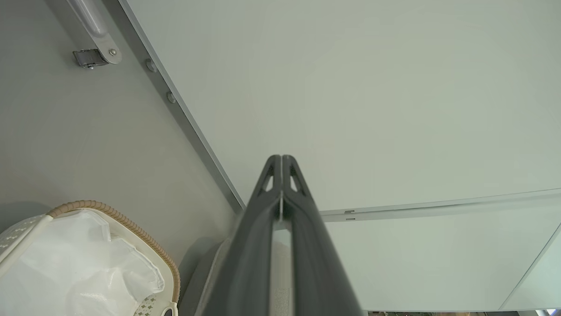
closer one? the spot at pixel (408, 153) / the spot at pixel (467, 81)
The spot at pixel (467, 81) is closer.

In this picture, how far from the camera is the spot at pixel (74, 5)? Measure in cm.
Around 37.9 cm.

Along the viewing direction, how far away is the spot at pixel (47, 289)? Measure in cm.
31.9 cm from the camera.

